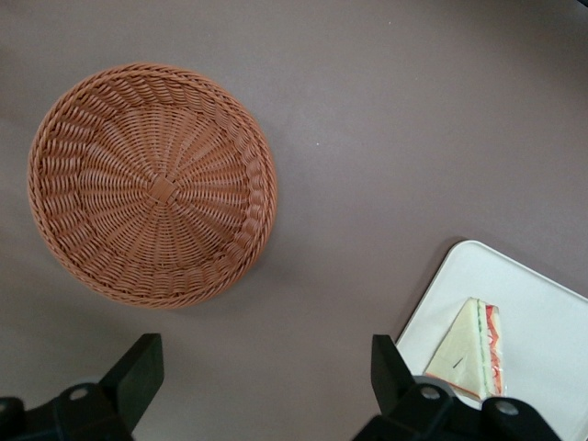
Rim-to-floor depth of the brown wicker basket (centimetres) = 4.3
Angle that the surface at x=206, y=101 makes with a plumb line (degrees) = 28
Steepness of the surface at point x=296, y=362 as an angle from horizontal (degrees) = 0
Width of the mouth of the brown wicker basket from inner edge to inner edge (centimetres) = 27.2
